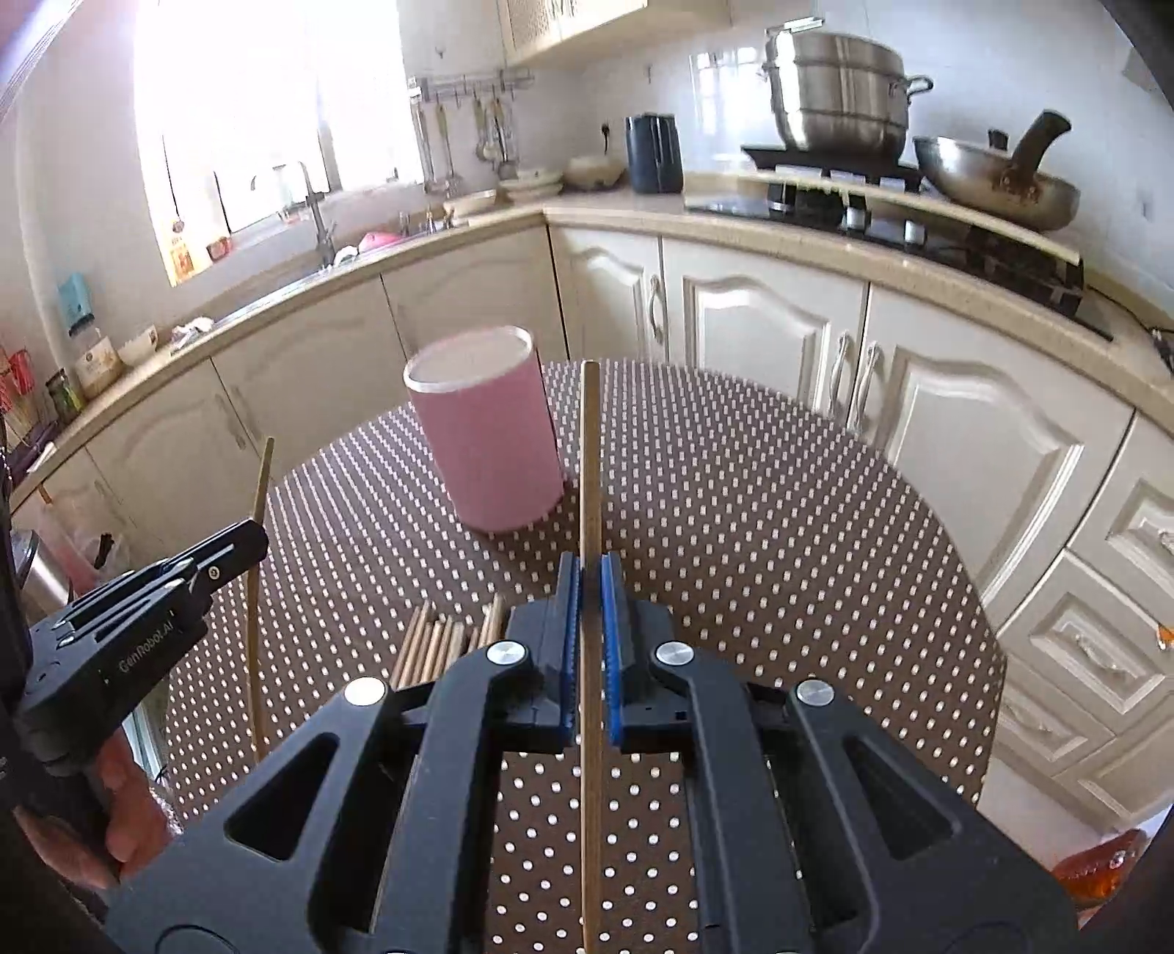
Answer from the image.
Turn this picture through a full turn: is the steel pot at (833, 97) then on the right or left of it?
=> Right.
Suppose the arm on whichever side of the frame is closer handles the steel pot at (833, 97). Is that the right-side arm?
=> Yes.
